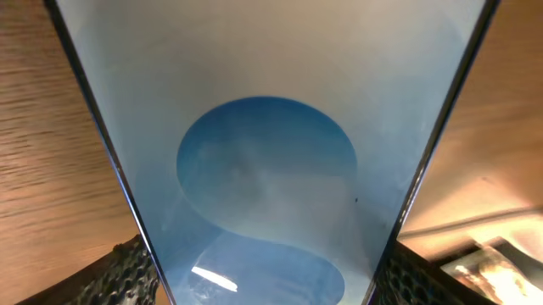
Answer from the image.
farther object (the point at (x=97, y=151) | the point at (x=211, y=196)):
the point at (x=97, y=151)
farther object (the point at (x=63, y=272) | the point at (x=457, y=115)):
the point at (x=457, y=115)
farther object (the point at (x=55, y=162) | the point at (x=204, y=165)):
the point at (x=55, y=162)
